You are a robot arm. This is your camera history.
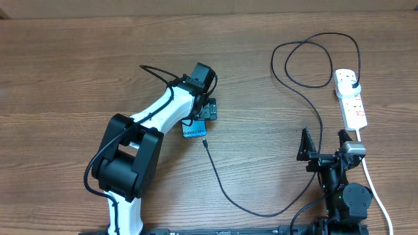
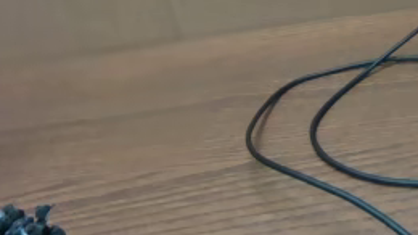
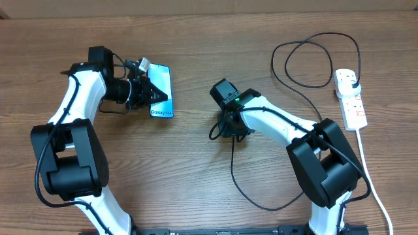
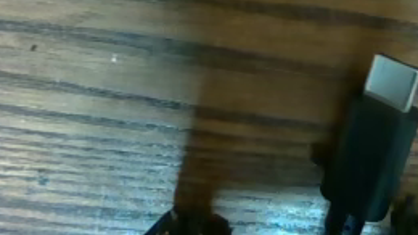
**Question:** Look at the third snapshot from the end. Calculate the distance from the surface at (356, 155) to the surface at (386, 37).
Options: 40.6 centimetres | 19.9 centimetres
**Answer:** 19.9 centimetres

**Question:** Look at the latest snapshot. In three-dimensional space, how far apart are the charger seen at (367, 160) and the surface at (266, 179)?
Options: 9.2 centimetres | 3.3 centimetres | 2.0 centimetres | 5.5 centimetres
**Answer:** 2.0 centimetres

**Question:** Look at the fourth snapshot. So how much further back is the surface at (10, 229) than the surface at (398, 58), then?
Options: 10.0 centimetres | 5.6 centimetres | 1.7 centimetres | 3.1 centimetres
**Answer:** 3.1 centimetres

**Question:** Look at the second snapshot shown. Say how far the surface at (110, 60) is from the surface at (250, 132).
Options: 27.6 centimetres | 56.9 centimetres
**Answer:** 27.6 centimetres

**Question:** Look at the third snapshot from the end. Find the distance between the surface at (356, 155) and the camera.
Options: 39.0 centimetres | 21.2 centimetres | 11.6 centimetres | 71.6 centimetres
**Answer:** 39.0 centimetres

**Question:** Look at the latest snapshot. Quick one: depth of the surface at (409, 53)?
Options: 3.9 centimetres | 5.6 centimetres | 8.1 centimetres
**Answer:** 8.1 centimetres

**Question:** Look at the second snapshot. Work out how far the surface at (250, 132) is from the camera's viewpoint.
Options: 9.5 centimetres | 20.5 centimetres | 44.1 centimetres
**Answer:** 44.1 centimetres

